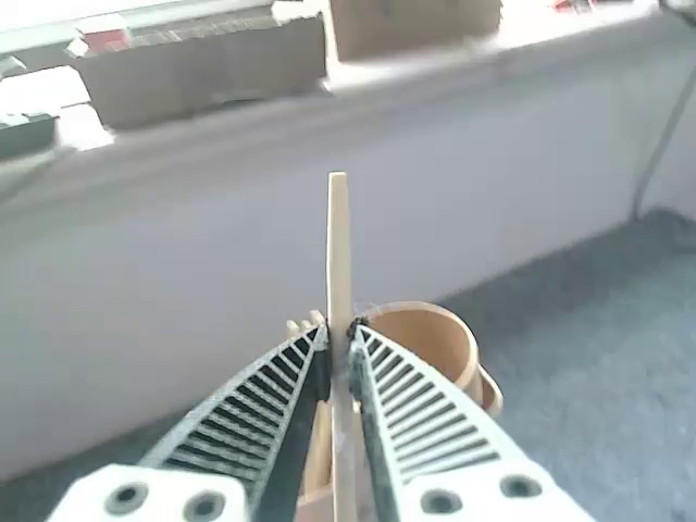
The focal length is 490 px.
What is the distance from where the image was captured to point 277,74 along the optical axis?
389mm

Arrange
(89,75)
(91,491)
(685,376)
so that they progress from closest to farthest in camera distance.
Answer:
(91,491) < (89,75) < (685,376)

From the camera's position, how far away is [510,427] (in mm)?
425

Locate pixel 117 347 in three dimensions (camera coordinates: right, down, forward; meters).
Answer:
(-0.210, 0.080, 0.448)

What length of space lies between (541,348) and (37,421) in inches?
19.04

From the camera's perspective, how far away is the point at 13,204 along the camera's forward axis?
358 mm

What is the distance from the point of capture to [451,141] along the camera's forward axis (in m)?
0.512

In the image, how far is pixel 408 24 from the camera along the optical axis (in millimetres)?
480

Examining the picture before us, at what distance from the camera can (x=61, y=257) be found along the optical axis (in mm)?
398

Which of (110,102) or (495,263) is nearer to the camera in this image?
(110,102)

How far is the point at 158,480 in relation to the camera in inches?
2.97

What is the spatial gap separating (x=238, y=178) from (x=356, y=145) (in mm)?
115

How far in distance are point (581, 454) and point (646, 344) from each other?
6.24 inches

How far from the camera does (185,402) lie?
50.0cm

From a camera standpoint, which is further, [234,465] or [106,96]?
[106,96]

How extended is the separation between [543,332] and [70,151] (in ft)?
1.529

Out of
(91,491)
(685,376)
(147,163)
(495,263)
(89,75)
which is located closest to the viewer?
(91,491)

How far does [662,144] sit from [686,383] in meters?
0.366

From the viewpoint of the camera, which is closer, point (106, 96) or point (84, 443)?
point (106, 96)

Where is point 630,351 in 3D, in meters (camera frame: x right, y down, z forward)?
(0.274, 0.090, 0.480)

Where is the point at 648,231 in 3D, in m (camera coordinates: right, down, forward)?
(0.402, -0.038, 0.660)

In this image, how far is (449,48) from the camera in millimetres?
468

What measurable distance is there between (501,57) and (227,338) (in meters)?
0.386
